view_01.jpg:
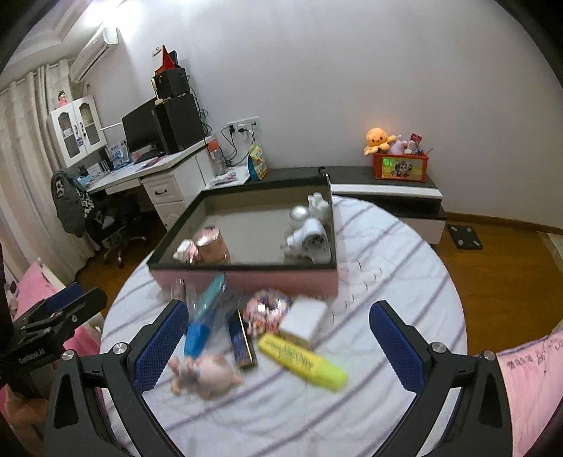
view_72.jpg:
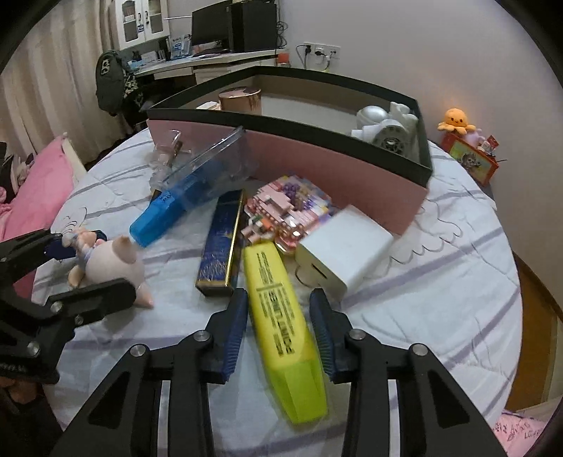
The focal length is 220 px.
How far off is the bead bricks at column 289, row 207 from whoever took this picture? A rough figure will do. 13 cm
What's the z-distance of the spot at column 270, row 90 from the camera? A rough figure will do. 32 cm
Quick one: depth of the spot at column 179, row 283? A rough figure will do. 12 cm
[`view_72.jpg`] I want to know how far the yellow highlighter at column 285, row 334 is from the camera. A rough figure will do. 9 cm
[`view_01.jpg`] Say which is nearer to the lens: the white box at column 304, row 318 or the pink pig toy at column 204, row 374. the pink pig toy
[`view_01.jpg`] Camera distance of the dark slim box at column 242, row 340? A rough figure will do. 22 cm
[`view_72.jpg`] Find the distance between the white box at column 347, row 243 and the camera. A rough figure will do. 12 cm
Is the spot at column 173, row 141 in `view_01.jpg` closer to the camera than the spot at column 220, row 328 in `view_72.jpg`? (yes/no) no
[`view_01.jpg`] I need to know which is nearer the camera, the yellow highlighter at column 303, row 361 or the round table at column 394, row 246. the yellow highlighter
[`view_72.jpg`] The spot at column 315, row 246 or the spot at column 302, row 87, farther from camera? the spot at column 302, row 87
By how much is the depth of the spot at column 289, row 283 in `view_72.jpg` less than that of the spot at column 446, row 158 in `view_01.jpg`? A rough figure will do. 94 cm
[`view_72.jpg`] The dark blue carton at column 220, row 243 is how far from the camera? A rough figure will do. 13 cm
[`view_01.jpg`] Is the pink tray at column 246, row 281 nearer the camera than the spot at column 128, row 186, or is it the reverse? the pink tray at column 246, row 281
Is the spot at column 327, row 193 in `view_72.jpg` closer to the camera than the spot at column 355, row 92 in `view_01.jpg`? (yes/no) yes
